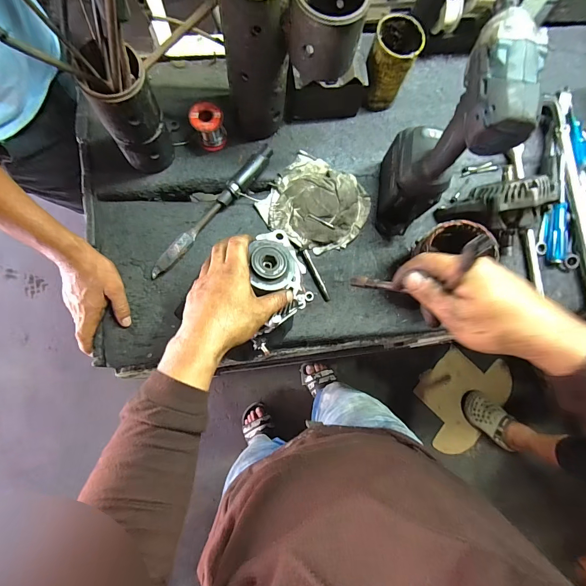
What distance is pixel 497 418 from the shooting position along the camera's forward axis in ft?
3.929

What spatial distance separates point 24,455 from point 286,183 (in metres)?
1.311

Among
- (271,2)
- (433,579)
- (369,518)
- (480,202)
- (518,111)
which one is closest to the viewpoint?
(433,579)

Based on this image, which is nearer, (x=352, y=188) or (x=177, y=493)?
(x=177, y=493)

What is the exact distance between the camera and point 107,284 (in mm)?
486

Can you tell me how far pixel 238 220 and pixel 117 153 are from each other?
0.215 metres

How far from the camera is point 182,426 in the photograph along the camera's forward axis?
31.3 cm

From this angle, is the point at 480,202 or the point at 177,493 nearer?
the point at 177,493

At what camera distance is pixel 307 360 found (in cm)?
123.8

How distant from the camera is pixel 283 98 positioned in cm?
53.9

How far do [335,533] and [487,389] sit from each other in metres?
1.277

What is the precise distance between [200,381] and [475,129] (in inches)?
14.42

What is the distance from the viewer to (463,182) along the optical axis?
1.968 feet

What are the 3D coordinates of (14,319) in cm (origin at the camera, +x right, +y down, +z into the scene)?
(-101.7, 10.2, 120.3)

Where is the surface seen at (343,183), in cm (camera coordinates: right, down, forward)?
(8.6, -18.4, 57.1)

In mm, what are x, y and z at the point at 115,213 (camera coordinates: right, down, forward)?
(-289, -126, 545)

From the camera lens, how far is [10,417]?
1.122 meters

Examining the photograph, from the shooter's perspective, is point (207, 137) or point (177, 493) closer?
point (177, 493)

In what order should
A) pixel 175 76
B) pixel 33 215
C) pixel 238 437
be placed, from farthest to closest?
1. pixel 238 437
2. pixel 175 76
3. pixel 33 215

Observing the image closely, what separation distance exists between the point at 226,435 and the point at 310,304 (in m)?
0.854

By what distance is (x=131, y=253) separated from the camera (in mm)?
542

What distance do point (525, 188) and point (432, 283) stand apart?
30.6 cm

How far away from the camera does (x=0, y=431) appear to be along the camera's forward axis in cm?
110.3
